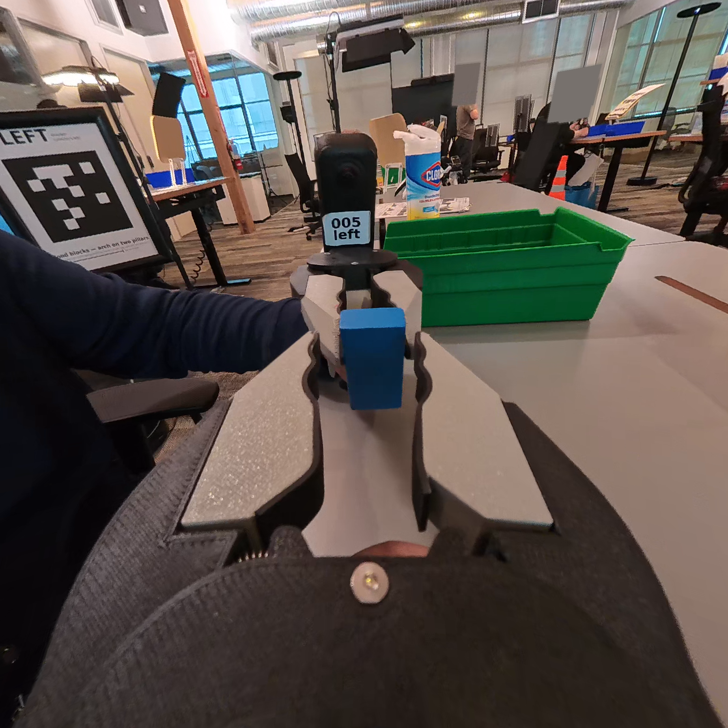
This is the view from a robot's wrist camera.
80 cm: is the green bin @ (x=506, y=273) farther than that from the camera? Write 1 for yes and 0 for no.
0
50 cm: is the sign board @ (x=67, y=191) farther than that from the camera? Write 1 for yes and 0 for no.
1
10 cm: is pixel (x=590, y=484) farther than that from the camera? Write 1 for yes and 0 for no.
0
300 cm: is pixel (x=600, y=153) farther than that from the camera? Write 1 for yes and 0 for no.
1
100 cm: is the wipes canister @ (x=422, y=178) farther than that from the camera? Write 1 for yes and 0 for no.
0
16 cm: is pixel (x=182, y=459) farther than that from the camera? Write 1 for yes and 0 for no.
0
